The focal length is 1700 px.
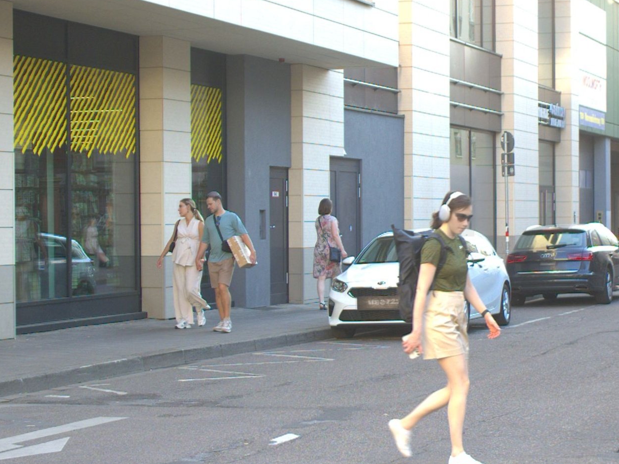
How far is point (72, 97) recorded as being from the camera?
21.1 metres

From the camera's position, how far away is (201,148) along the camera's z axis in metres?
23.7

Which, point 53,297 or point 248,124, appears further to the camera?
point 248,124

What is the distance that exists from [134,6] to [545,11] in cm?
2467

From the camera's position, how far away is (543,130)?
138ft

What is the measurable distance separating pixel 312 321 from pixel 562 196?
855 inches

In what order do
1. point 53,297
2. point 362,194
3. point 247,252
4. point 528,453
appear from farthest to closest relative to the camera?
point 362,194 > point 53,297 > point 247,252 > point 528,453

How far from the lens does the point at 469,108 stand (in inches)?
1404

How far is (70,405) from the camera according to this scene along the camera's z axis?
607 inches

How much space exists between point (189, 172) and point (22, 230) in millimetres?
4483

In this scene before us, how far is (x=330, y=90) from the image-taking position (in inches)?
1103

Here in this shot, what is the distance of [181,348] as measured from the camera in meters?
20.0

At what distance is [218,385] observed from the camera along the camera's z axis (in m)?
17.1

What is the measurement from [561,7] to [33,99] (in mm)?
30162

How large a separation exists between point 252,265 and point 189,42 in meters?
3.36

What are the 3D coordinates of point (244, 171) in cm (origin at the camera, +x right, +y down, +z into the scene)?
(-98, -92, 2595)

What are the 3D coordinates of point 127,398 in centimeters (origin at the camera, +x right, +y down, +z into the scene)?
(-170, 155, 1596)

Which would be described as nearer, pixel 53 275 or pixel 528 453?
pixel 528 453

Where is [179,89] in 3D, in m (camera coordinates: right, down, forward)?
(-1.76, -1.93, 23.18)

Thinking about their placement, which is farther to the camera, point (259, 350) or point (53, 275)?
point (53, 275)

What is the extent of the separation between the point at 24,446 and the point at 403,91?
21275 millimetres

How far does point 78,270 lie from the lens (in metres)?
26.6

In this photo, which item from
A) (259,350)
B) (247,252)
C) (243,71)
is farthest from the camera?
(243,71)
